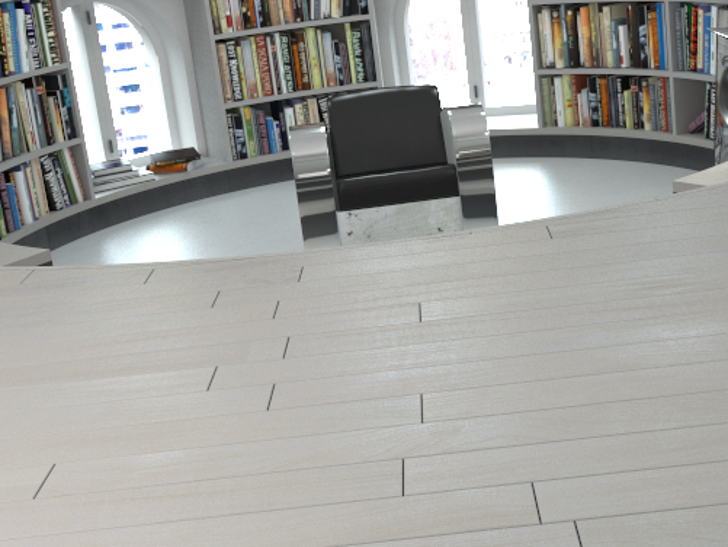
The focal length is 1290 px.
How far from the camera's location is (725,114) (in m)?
4.16

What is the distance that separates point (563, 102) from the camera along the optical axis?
7262 millimetres

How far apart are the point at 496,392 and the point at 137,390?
2.30 ft

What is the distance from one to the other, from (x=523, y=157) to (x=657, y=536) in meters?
5.86

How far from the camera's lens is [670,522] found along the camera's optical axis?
67.8 inches

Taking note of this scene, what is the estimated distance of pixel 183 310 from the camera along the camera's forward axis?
2.94m

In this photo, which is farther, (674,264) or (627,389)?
(674,264)

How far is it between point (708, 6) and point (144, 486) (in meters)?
5.00

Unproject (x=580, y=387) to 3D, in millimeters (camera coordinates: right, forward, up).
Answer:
(373, 2210, -196)

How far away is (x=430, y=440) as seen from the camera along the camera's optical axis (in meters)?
2.08

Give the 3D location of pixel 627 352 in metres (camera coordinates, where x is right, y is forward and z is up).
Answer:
(0.48, 2.34, -0.15)

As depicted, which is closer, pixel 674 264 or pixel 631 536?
pixel 631 536

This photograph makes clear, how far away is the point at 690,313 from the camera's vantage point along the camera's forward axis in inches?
98.4

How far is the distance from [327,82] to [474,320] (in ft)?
16.8

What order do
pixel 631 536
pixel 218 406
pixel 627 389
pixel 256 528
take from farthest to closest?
1. pixel 218 406
2. pixel 627 389
3. pixel 256 528
4. pixel 631 536

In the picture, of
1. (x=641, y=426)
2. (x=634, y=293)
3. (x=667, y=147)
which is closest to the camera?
(x=641, y=426)

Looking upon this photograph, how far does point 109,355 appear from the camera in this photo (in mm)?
2701

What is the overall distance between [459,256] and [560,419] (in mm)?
1034

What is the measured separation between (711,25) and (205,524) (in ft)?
16.5

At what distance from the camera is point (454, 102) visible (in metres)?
31.2

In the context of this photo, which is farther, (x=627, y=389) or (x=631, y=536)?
(x=627, y=389)

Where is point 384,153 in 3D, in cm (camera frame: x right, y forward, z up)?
(9, 570, 53)

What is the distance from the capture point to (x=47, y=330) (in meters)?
2.92
